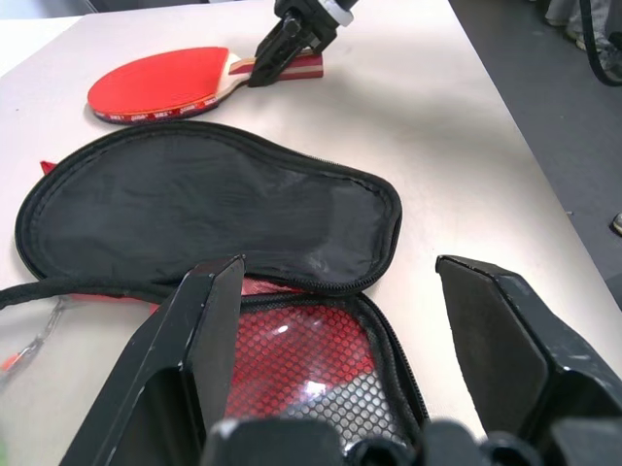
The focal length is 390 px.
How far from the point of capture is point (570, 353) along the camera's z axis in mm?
61

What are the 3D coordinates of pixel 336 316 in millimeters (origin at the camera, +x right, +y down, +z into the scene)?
(13, 41, 192)

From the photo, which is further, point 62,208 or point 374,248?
point 62,208

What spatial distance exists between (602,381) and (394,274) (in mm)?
161

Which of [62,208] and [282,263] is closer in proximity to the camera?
[282,263]

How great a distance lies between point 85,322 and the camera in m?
0.202

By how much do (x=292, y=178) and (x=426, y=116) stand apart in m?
0.139

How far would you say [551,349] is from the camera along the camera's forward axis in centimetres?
6.1

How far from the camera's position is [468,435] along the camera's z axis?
2.12 inches

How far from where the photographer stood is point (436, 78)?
376 mm

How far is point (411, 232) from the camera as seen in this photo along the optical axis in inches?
9.39

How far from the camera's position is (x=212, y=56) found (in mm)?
420

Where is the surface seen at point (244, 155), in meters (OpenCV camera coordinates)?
(-0.052, -0.061, 0.297)

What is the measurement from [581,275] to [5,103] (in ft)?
1.744

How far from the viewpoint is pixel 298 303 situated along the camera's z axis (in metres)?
0.194

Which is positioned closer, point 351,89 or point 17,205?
point 17,205

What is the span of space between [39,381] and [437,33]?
500 millimetres

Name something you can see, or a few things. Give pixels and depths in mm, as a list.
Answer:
- case [314,388]: 168 mm
